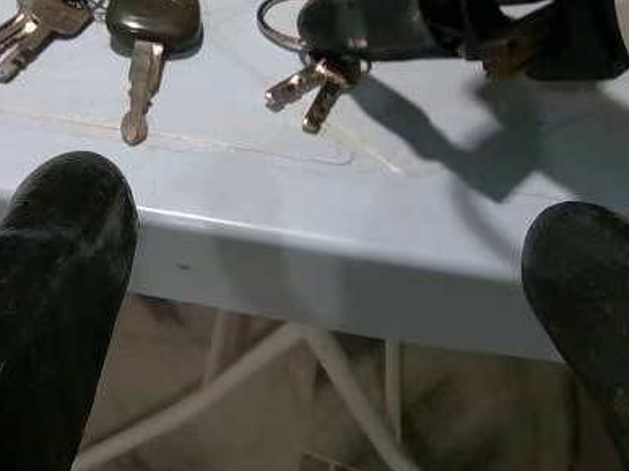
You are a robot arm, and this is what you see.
In camera coordinates, the spot at pixel x=572, y=434 has a depth of 0.929 meters.
Of the spot at pixel x=70, y=257 and the black-headed key at pixel x=147, y=25, the one sitting further away is the black-headed key at pixel x=147, y=25.
The scene depth at the spot at pixel x=325, y=301 is 0.201 meters.
The distance between the camera and the spot at pixel x=156, y=78 comes out to 0.219 meters.
Looking at the spot at pixel x=164, y=88 and the spot at pixel x=626, y=356, the one further back is the spot at pixel x=164, y=88.
In camera coordinates, the spot at pixel x=520, y=159 has a depth of 0.217 meters.
